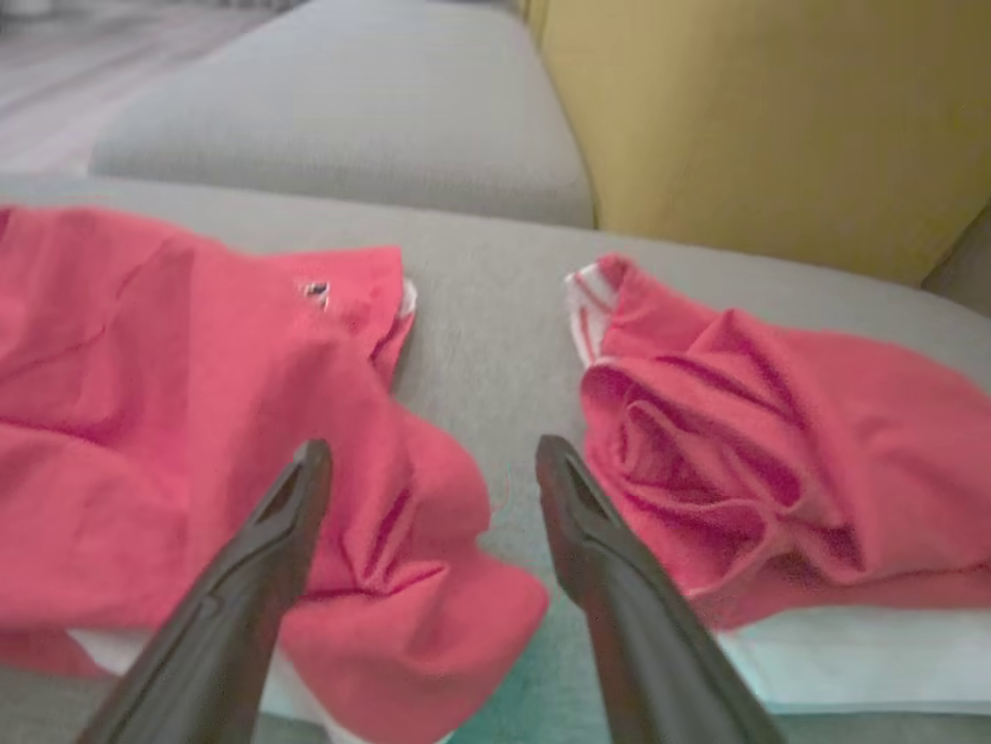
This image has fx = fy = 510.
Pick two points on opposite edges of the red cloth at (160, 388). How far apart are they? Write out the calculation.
True span: about 11.0 cm
Edge pixels: (129, 626), (181, 231)
Span in pixels = sqrt((181 - 129)^2 + (626 - 231)^2) = 398 px
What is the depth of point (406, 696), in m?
0.107
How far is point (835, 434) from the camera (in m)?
0.147
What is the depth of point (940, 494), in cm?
14.7
